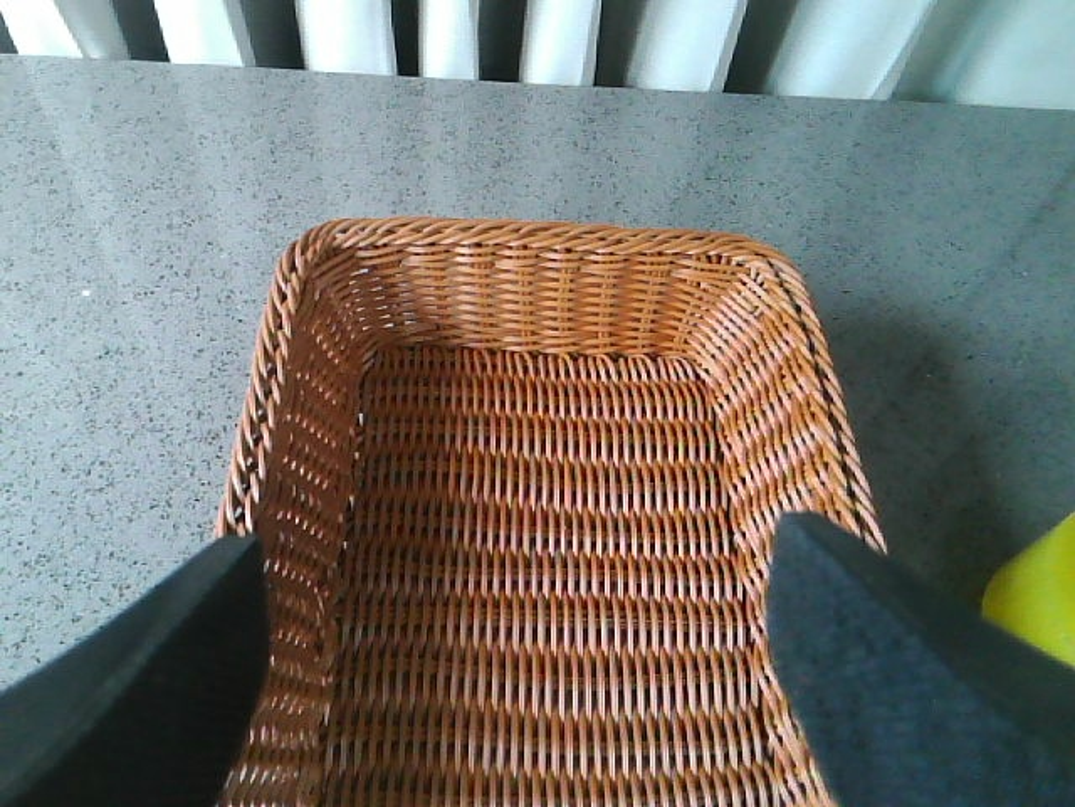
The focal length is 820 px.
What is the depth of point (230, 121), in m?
0.52
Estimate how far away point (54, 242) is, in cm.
45.0
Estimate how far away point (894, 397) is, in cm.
43.7
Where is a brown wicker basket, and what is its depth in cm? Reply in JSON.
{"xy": [528, 444], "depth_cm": 38.4}
